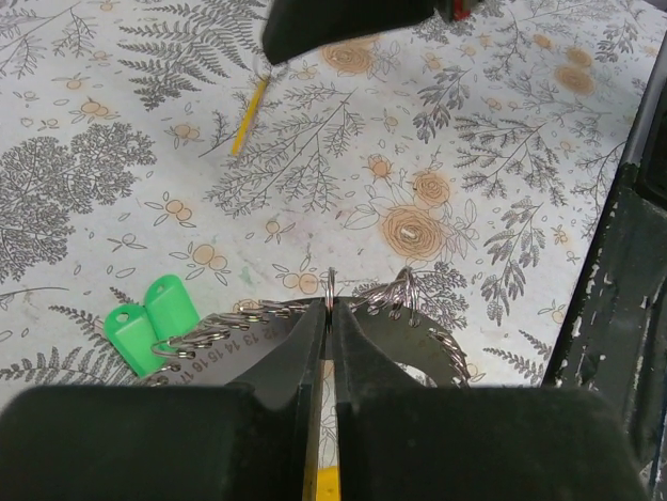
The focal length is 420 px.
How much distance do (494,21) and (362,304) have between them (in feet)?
1.286

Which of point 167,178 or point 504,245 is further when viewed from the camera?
point 504,245

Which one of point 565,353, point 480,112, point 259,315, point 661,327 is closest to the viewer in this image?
point 259,315

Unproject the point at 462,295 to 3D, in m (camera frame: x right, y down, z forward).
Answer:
(0.078, 0.027, 0.248)

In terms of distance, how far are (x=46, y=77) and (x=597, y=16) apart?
53.5 centimetres

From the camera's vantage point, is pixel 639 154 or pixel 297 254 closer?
pixel 297 254

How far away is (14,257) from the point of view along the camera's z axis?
0.695 ft

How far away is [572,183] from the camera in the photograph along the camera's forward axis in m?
0.315

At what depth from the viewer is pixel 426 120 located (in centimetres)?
32.0

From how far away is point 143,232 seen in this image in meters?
0.232

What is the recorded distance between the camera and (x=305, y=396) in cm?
7.0

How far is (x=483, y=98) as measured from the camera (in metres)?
0.346

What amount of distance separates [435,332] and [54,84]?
0.286 m

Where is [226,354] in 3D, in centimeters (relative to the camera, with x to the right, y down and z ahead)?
(-3.9, 3.8, 15.1)

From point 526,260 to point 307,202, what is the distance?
147 millimetres

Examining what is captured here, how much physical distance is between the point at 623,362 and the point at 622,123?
0.234 m

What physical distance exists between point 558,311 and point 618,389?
5.3cm

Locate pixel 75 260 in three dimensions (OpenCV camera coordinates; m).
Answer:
(-0.135, 0.005, 0.217)

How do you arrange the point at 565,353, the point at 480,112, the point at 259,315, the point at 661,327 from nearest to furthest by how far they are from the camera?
1. the point at 259,315
2. the point at 565,353
3. the point at 661,327
4. the point at 480,112

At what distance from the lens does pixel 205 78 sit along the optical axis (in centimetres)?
30.0

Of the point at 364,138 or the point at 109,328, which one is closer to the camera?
the point at 109,328

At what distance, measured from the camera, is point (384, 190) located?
278mm

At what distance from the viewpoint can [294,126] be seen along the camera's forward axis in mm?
292
